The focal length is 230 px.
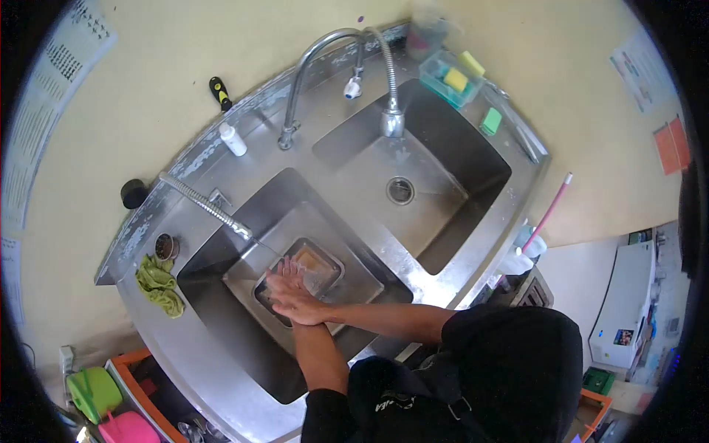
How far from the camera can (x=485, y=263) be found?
0.512 meters

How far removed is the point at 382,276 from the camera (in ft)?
2.529

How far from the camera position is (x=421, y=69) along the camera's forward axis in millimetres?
579

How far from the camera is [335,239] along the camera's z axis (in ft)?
2.681

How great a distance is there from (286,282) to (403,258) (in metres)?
0.286

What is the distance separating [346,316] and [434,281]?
235 mm

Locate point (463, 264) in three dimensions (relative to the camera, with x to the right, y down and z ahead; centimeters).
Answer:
(28.6, 11.2, 51.3)

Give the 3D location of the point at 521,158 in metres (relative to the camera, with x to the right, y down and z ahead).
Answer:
(0.583, -0.208, 0.592)

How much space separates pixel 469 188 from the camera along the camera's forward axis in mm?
782

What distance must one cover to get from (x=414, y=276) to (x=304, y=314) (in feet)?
0.876

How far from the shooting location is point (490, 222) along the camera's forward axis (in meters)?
0.539

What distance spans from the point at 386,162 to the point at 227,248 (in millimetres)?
679

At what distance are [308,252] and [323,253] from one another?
2.23 inches

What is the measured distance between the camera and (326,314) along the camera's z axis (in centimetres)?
42.9

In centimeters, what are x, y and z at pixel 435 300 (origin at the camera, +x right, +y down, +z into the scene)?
(20.6, 19.4, 50.0)

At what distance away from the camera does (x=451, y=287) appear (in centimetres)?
50.5

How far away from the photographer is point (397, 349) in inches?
18.36
